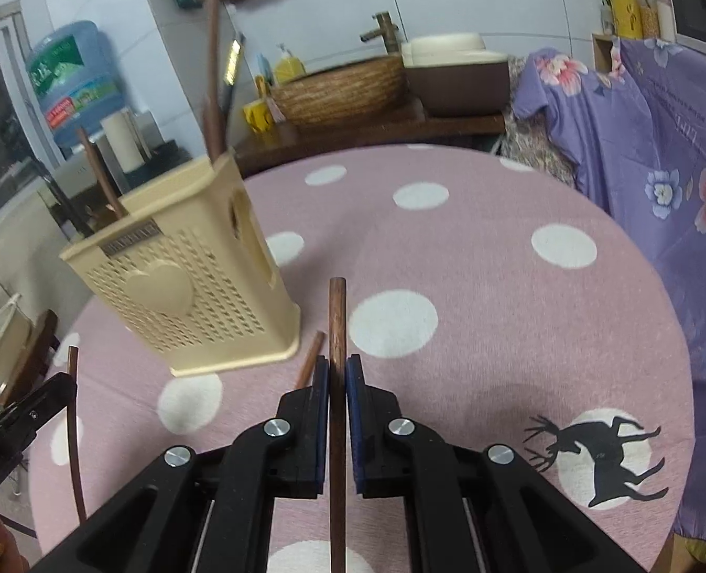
### what's the real distance the surface at (388,95) to the surface at (187,284)
[a] 1052mm
[b] 717mm
[c] 1545mm
[d] 2268mm
[b]

### Quick one: the surface at (388,95) or the surface at (229,163), which is farther out from the camera?
[a] the surface at (388,95)
[b] the surface at (229,163)
[a]

### Estimate how far from the lens the surface at (127,478) is.
[a] 185mm
[b] 100mm
[c] 55mm
[a]

### Tell me the distance from the camera to the surface at (383,83).
[a] 1253mm
[b] 656mm
[b]

### Estimate depth: the surface at (187,284).
[a] 190mm
[b] 75mm
[c] 119mm
[a]

### As seen in the photo, which lies farther from the camera: the surface at (246,172) or the surface at (299,260)?
[a] the surface at (299,260)
[b] the surface at (246,172)
[b]

